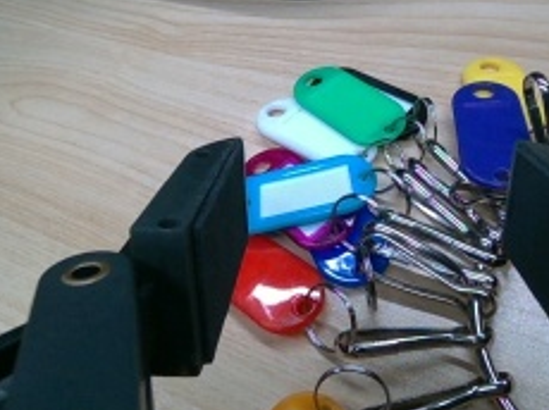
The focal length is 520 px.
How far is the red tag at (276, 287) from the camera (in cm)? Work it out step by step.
Physical size ≈ 2.0 cm
Edge pixels: (254, 321), (296, 257)
Apparent size = √((296 − 254)² + (321 − 257)²) = 77 px
Distance from the camera = focal length × physical size / apparent size = 520 × 2.0 / 77 = 13.5 cm
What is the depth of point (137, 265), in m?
0.071
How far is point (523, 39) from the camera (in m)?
0.197
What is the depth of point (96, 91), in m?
0.215
